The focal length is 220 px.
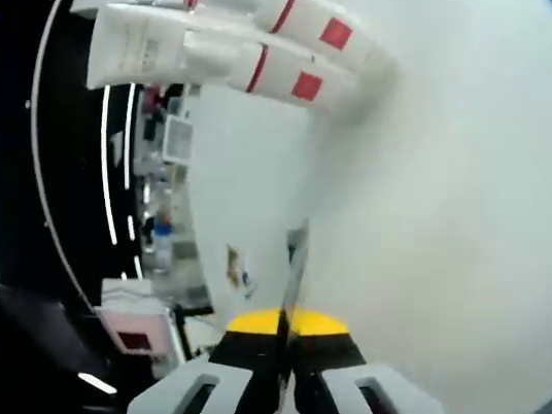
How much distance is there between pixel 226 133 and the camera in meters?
0.419

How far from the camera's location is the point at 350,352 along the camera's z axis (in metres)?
0.065

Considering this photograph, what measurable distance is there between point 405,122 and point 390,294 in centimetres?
10.4

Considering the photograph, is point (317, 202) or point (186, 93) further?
point (186, 93)

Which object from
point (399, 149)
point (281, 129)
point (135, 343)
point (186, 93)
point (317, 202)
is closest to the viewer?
point (399, 149)

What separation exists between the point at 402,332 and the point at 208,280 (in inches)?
22.59

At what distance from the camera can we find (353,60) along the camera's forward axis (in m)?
0.096

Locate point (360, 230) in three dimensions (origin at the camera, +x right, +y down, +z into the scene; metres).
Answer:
(0.057, 0.016, 0.139)

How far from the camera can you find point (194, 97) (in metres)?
1.997

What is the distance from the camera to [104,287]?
321.2cm

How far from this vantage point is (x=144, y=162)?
409.8 centimetres

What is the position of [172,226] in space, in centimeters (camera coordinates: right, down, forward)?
(-137.0, 25.0, 266.1)

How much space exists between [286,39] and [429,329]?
17.0 centimetres

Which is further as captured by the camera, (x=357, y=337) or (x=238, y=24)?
(x=357, y=337)

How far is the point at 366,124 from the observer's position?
13.2cm

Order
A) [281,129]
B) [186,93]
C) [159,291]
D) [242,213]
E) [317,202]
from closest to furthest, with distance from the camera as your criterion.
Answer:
[317,202] → [281,129] → [242,213] → [186,93] → [159,291]

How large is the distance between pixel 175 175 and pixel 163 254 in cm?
136.6

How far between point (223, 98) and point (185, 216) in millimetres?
2451

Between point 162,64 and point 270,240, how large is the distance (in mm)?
207

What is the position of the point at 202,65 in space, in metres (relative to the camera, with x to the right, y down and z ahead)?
(-0.036, -0.068, 0.085)

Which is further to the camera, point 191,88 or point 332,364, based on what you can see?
point 191,88

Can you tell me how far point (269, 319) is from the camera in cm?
9.1

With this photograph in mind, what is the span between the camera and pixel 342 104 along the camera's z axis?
12.1cm
